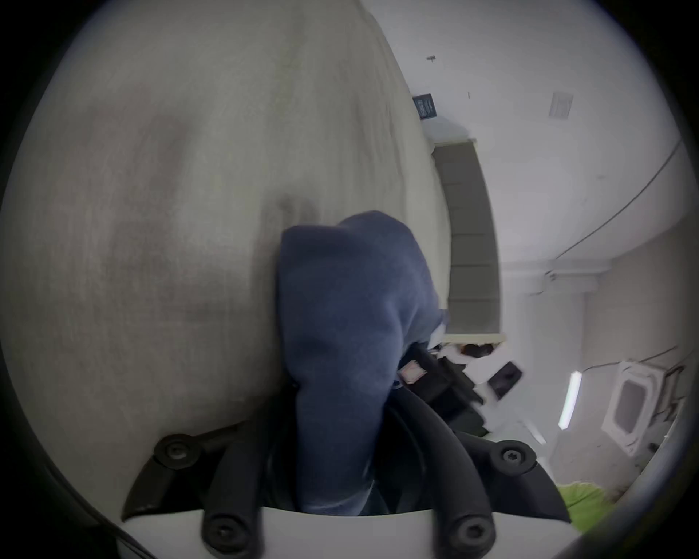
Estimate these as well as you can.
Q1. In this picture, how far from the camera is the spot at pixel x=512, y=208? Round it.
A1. 68 inches

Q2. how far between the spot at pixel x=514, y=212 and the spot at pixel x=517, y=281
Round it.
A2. 41 inches

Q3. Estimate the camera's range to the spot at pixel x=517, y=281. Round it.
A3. 90 inches

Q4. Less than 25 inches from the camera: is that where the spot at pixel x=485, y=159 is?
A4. no

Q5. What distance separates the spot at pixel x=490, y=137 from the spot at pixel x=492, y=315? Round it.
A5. 45 inches

